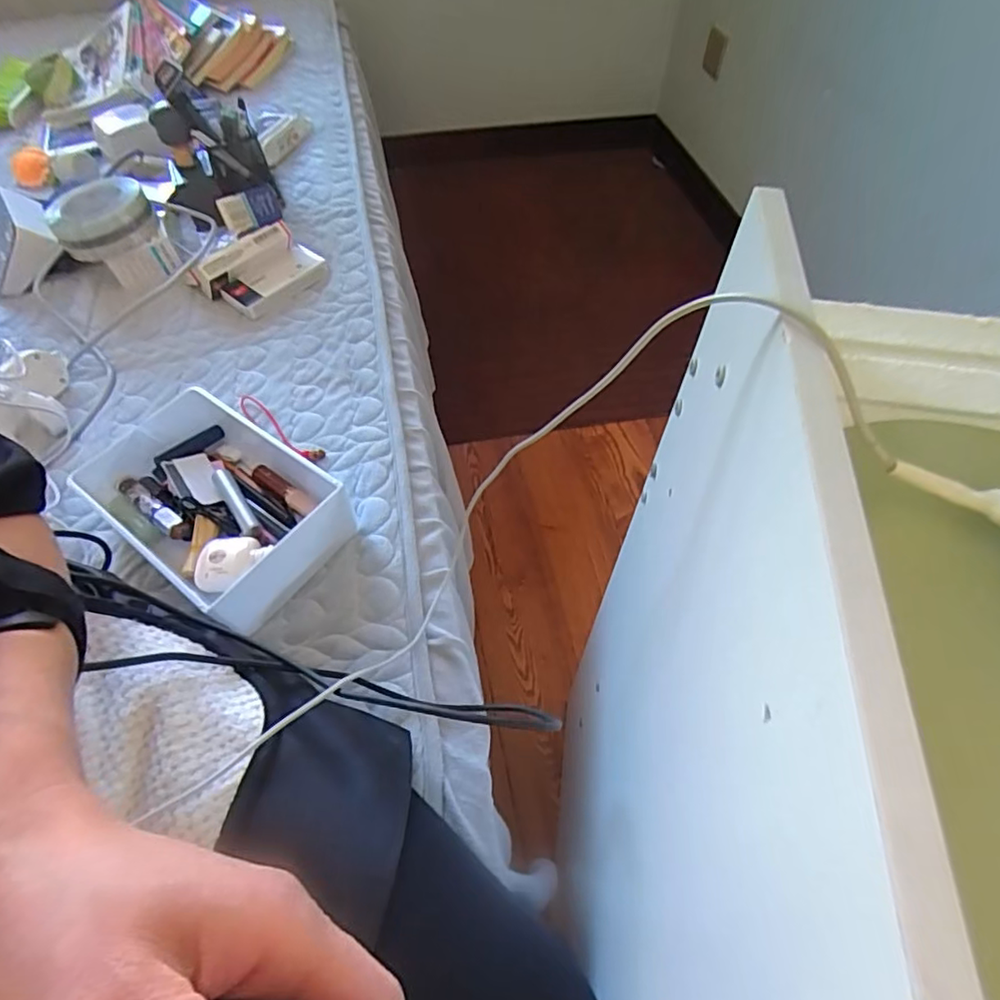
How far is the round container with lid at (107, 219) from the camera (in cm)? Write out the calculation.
Edge pixels: (56, 240), (148, 197)
True size ≈ 13.1 cm
Size in pixels = √((148 - 56)² + (240 - 197)²) = 102 px
Focal length ≈ 590 px
Distance = focal length × true size / size in pixels = 590 × 13.1 / 102 = 75.8 cm
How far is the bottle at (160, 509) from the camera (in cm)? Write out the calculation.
Edge pixels: (119, 483), (190, 538)
True size ≈ 8.4 cm
Size in pixels = √((190 - 119)² + (538 - 483)²) = 90 px
Distance = focal length × true size / size in pixels = 590 × 8.4 / 90 = 55.1 cm
